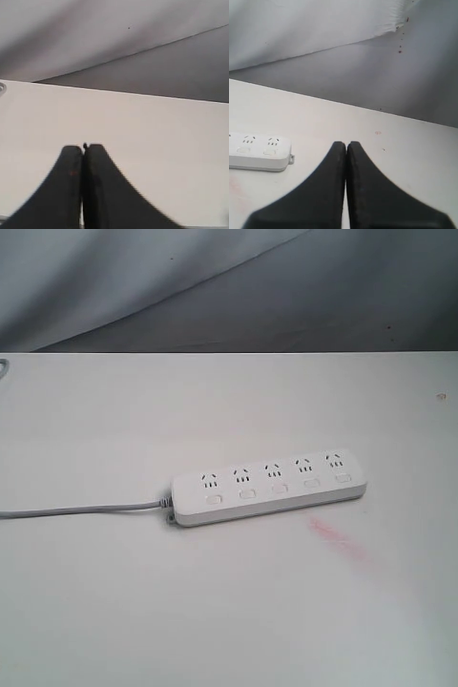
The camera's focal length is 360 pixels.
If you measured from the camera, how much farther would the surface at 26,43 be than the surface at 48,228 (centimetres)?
84.4 cm.
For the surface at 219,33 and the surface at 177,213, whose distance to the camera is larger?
The surface at 219,33.
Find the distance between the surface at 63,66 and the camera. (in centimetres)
96.9 cm.
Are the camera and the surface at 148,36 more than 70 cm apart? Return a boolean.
True
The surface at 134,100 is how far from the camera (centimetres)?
71.6 cm.
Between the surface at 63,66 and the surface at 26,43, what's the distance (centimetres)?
11.8 cm.
